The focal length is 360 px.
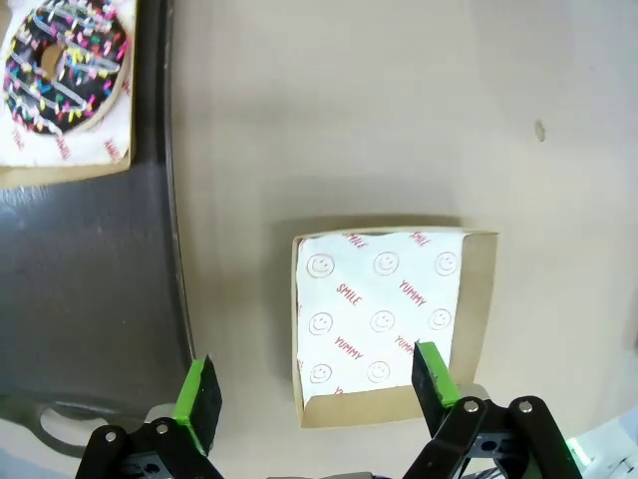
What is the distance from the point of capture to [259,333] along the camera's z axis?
0.247m

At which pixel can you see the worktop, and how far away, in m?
(399, 99), 0.213 m

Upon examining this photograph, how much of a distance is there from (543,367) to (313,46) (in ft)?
1.104

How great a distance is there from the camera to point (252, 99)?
206 mm

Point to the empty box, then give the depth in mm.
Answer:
(384, 319), 252 mm

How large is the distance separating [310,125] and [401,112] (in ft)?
0.193

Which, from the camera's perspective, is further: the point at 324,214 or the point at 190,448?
the point at 324,214

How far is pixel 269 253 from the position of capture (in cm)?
23.2

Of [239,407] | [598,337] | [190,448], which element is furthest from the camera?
[598,337]

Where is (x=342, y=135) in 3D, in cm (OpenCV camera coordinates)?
(1.5, -6.7, 21.7)

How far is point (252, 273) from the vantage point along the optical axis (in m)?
0.235

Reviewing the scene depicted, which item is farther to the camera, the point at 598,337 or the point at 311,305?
the point at 598,337

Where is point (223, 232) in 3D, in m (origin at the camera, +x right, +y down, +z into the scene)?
(-0.061, -0.008, 0.226)

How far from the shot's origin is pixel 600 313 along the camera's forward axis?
0.278 metres

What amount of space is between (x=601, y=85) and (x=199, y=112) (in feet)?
1.055

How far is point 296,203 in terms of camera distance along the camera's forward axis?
0.740 ft

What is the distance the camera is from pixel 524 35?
20.6 centimetres

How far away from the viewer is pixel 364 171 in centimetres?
22.4

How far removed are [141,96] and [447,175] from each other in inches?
8.08
